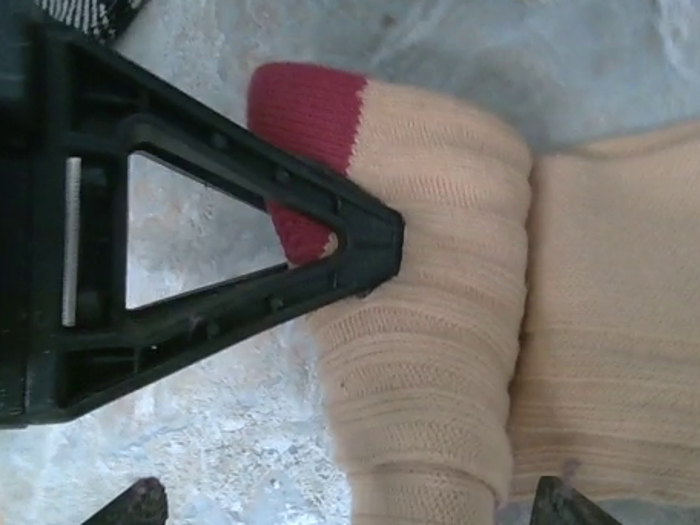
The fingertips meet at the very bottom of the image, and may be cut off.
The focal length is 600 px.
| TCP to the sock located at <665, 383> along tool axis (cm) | 4.0 |
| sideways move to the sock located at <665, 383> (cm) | right by 7.0 |
